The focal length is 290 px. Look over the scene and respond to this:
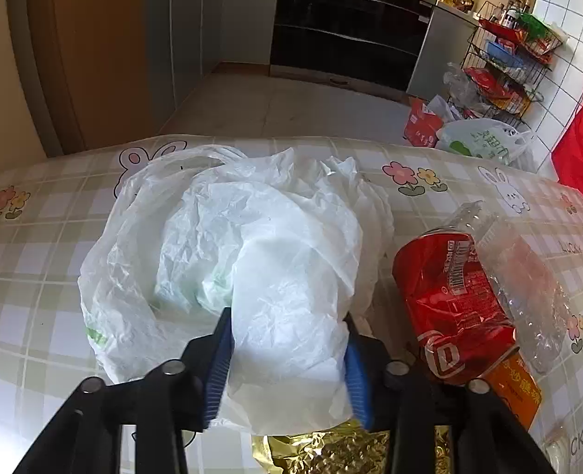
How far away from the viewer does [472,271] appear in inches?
6.66

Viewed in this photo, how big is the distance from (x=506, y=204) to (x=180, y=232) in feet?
1.25

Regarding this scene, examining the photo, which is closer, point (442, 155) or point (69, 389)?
point (69, 389)

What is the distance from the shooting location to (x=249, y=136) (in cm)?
114.0

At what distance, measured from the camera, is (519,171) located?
380 millimetres

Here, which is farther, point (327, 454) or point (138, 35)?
point (138, 35)

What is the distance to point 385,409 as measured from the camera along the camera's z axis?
0.07 m

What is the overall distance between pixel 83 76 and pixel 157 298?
50.2 centimetres

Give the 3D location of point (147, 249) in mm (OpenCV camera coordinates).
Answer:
(-67, 6, 120)

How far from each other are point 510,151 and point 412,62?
0.95 metres

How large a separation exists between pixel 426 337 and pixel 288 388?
0.08 metres

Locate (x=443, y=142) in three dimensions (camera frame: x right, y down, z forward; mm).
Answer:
(652, -405, 1050)

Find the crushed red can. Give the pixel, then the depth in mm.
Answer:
(448,303), 145 mm

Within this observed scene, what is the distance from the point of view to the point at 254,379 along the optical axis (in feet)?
0.30

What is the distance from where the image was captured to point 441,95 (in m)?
1.28

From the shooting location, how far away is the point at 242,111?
1.25 m

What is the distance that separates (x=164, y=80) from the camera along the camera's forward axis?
0.88 meters

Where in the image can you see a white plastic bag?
(240, 248)

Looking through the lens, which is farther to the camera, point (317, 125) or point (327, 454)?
point (317, 125)
